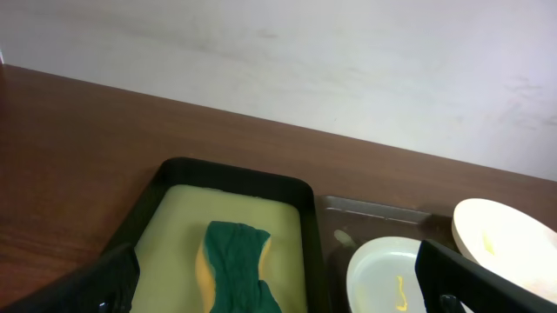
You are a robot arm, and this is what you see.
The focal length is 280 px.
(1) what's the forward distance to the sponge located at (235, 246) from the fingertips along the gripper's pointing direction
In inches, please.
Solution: Around 5.2 in.
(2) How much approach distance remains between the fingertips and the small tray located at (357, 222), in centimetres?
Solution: Around 24.0 cm.
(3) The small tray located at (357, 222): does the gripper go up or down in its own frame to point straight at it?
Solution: Down.
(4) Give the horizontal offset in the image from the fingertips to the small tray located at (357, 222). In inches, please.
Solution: 4.2 in to the right.
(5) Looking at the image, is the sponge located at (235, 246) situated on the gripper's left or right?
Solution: Left.
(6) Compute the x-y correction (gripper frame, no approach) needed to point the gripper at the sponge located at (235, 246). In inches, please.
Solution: 1.6 in to the left, then 4.8 in down.
